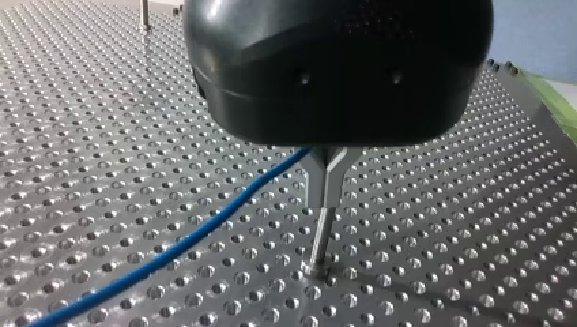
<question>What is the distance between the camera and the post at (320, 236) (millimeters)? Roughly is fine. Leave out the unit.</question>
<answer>226</answer>
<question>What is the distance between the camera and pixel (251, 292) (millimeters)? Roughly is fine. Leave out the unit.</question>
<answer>222</answer>
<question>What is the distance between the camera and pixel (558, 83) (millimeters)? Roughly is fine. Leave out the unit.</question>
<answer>672</answer>
